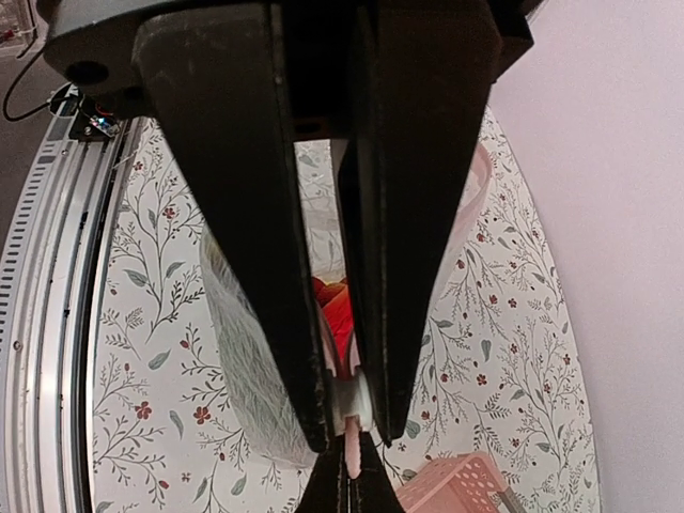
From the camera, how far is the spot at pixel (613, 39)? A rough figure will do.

~17 inches

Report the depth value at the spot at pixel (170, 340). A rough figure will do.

~14 inches

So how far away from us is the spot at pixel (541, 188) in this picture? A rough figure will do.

~25 inches

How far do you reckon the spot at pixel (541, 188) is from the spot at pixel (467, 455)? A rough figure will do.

~21 inches

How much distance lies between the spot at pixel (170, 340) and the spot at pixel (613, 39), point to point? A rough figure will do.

~32 inches

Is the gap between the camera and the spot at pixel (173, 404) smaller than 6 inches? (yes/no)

No

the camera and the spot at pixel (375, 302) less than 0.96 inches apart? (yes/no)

No

